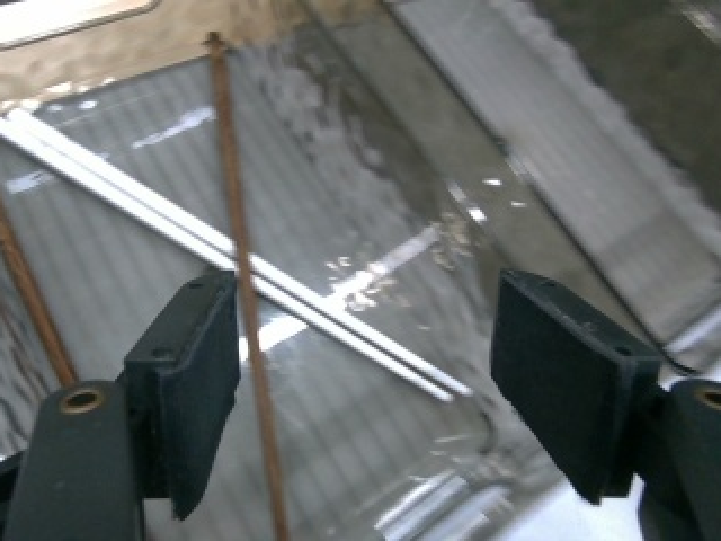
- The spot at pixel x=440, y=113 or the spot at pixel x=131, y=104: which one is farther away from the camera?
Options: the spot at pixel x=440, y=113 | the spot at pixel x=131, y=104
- the spot at pixel x=131, y=104
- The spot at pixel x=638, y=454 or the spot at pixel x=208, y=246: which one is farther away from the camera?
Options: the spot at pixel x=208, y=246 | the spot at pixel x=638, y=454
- the spot at pixel x=208, y=246
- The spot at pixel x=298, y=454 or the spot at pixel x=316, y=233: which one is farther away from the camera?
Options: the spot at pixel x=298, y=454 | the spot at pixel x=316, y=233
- the spot at pixel x=316, y=233
